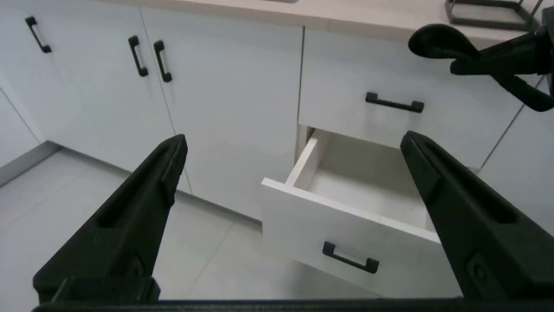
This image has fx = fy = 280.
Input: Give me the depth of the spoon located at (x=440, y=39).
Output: 273 mm.
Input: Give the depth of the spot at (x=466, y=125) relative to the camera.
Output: 497 mm.
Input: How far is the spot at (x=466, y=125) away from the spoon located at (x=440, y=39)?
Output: 290 mm.
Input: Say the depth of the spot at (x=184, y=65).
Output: 659 mm.
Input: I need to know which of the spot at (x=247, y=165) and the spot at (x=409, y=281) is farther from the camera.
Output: The spot at (x=247, y=165).
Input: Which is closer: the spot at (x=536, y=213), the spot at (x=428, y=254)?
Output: The spot at (x=428, y=254).
